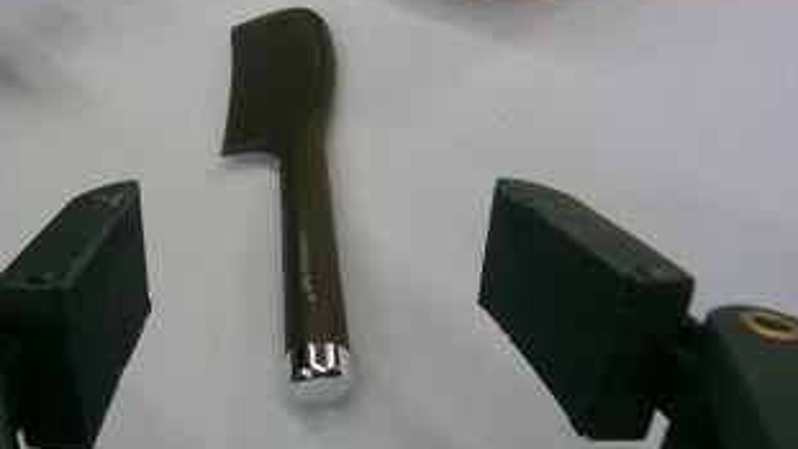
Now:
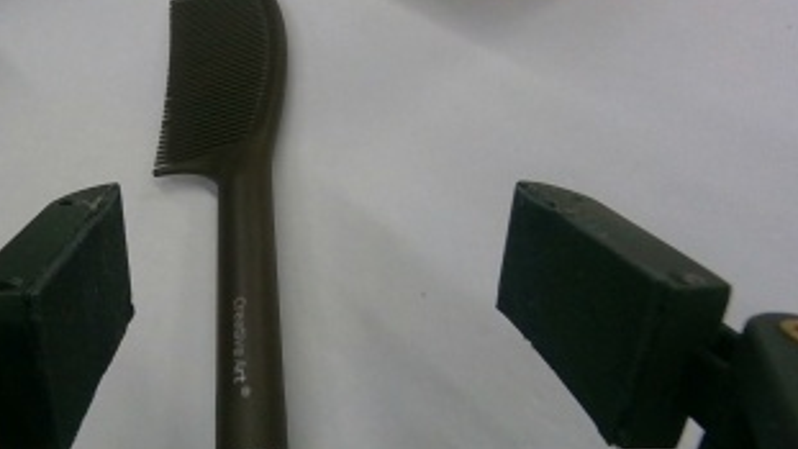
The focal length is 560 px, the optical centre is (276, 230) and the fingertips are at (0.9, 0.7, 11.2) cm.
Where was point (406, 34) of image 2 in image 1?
[438, 40]
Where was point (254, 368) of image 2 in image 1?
[319, 281]
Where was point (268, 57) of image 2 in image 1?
[318, 63]
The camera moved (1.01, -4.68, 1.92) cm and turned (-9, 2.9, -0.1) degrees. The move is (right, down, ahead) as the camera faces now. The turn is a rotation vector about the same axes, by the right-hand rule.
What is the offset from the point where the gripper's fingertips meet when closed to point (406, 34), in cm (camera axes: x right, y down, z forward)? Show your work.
Same point in image 1: (438, 40)
Lens distortion: small
With the camera's turn undone = (438, 40) rotated by (9, -2.9, 0.1) degrees = (418, -61)
Parallax in y = -61 - 34 = -95 px
Pixels from centre = -61 - 230 = -291 px
Depth = (focal length × move down - pixels from centre × move ahead) / parallax = (560 × (-4.68) - (-291) × 1.92) / (-95) = (-2620.8 - (-558.72)) / (-95) = -2062.08 / (-95) = 21.7 cm
Right of the camera = (x - centre x) × depth / focal length = (406 - 276) × 21.7 / 560 = 5.0 cm
Down from the camera = (y - centre y) × depth / focal length = (34 - 230) × 21.7 / 560 = -7.6 cm
Offset = (right, down, depth) - fingertips = (5.0, -7.6, 21.7) - (0.9, 0.7, 11.2) = (4.1, -8.3, 10.5) cm
Between the fingers? no
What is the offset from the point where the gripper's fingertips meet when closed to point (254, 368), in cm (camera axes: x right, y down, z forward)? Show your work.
Same point in image 1: (319, 281)
Lens distortion: small
With the camera's turn undone = (319, 281) rotated by (9, -2.9, 0.1) degrees = (290, 193)
Parallax in y = 193 - 368 = -175 px
Pixels from centre = 193 - 230 = -37 px
Depth = (focal length × move down - pixels from centre × move ahead) / parallax = (560 × (-4.68) - (-37) × 1.92) / (-175) = (-2620.8 - (-71.04)) / (-175) = -2549.76 / (-175) = 14.6 cm
Right of the camera = (x - centre x) × depth / focal length = (254 - 276) × 14.6 / 560 = -0.6 cm
Down from the camera = (y - centre y) × depth / focal length = (368 - 230) × 14.6 / 560 = 3.6 cm
Offset = (right, down, depth) - fingertips = (-0.6, 3.6, 14.6) - (0.9, 0.7, 11.2) = (-1.5, 2.9, 3.4) cm
Between the fingers? no
